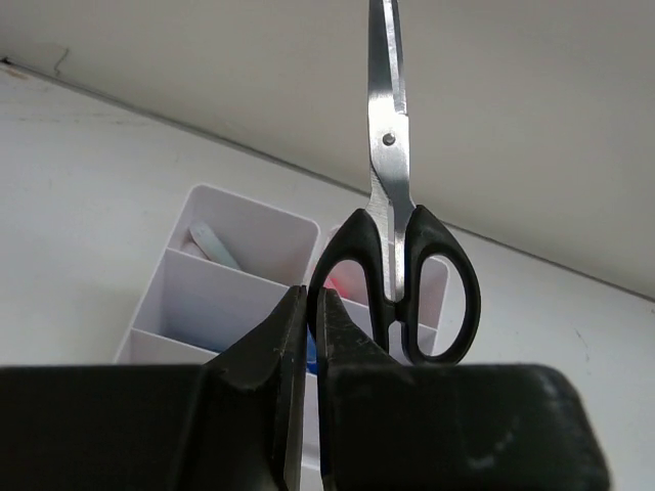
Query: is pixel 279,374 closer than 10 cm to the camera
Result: Yes.
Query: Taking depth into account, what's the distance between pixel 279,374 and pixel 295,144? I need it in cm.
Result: A string stretched from pixel 279,374 to pixel 295,144 would measure 50.3 cm.
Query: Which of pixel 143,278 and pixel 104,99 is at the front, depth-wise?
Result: Of the two, pixel 143,278 and pixel 104,99, the one nearest the camera is pixel 143,278.
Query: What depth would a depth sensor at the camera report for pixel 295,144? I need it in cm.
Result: Seen from the camera, pixel 295,144 lies at a depth of 54.5 cm.
